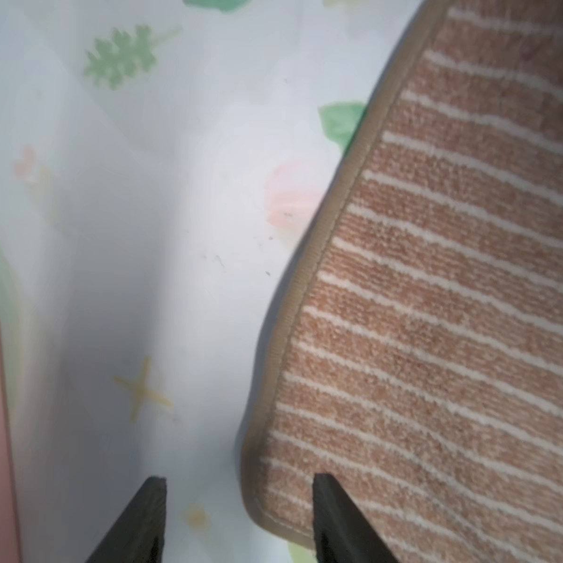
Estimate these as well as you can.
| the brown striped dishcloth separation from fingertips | 93 mm |
